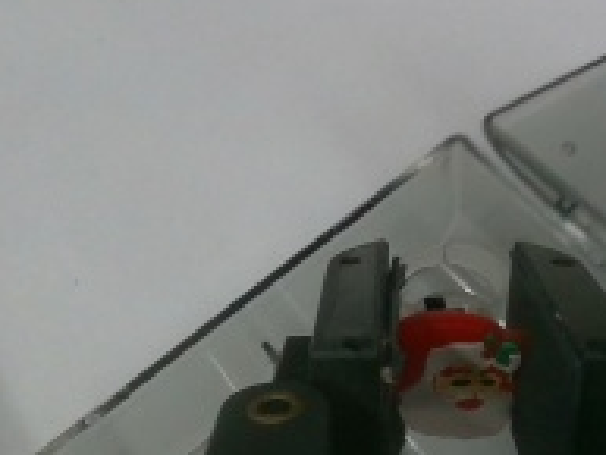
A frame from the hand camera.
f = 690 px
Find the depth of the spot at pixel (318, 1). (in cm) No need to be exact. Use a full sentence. The spot at pixel (318, 1) has a depth from the camera of 24 cm.
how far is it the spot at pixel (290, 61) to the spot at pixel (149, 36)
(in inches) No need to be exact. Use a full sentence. The real-world distance between the spot at pixel (290, 61) and the spot at pixel (149, 36) is approximately 2 in.
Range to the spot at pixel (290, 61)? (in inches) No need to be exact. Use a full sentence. The camera sees the spot at pixel (290, 61) at a depth of 9 in.
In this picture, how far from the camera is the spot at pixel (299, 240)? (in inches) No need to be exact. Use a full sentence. The distance between the lens and the spot at pixel (299, 240) is 8 in.
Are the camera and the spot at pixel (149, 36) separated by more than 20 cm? yep
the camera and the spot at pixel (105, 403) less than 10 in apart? yep
